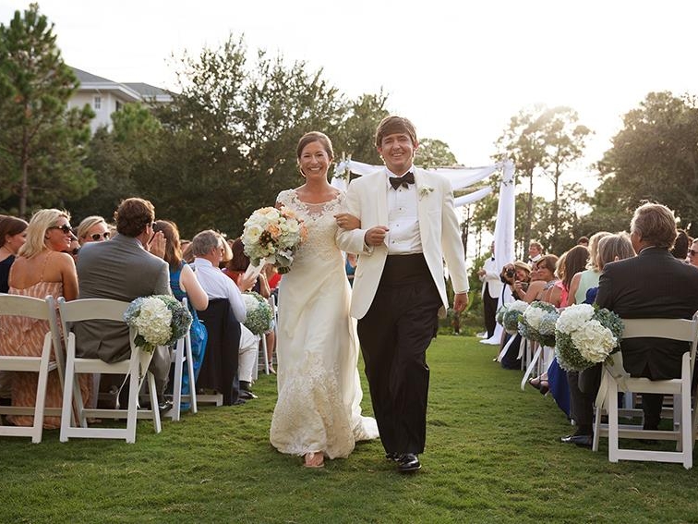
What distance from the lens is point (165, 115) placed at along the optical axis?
1230 inches

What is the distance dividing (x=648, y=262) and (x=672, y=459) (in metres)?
1.43

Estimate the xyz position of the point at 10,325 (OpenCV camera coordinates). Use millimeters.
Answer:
(-2740, 516, 6315)

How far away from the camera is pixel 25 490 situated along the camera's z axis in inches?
182

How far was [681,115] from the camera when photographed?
32431 mm

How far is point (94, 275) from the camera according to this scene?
20.6ft

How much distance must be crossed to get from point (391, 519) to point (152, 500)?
1.40 meters

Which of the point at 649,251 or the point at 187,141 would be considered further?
the point at 187,141

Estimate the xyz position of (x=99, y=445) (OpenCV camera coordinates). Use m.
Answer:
(-1.90, 1.39, 5.91)

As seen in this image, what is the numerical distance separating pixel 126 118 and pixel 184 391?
1921 inches

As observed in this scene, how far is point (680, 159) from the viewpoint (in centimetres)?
3246

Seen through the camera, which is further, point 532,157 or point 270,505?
point 532,157

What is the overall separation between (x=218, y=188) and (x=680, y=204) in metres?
18.5

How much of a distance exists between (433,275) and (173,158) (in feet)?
86.7

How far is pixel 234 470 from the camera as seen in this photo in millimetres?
5281

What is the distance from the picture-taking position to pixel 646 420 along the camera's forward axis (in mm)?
6383

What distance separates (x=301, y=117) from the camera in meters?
30.9

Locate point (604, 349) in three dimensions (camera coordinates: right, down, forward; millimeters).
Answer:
(1801, 619, 5464)

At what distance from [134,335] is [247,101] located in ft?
83.6

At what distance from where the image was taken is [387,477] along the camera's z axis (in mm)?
5127

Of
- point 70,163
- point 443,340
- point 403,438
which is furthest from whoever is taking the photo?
point 70,163

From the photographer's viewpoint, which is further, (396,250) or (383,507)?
(396,250)

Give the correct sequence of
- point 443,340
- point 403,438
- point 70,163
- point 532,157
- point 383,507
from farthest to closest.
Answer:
point 532,157 → point 70,163 → point 443,340 → point 403,438 → point 383,507
